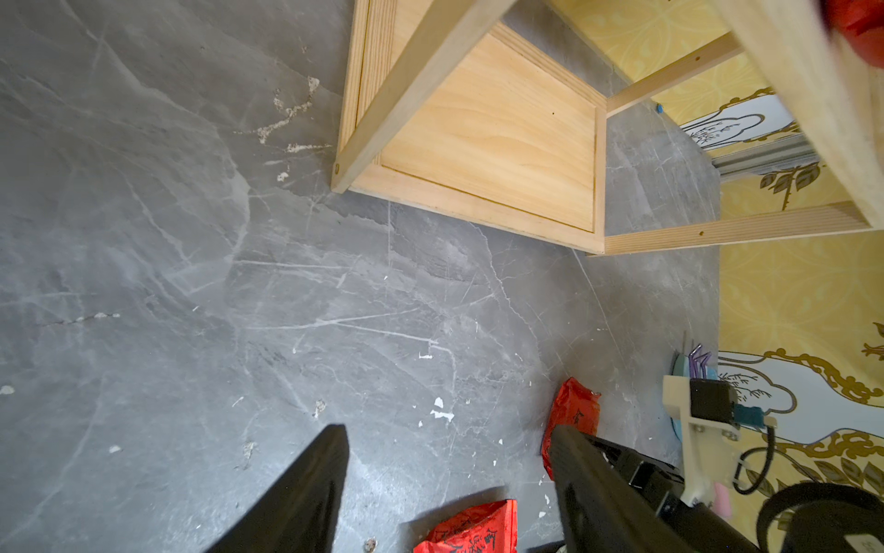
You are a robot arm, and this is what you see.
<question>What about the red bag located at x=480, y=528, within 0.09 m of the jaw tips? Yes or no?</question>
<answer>no</answer>
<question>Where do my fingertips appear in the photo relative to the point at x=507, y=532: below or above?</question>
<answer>above</answer>
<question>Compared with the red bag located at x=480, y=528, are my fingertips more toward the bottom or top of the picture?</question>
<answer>top</answer>
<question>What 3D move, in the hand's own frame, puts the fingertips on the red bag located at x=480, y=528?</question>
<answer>0.029 m to the right, 0.203 m down, 0.072 m forward</answer>
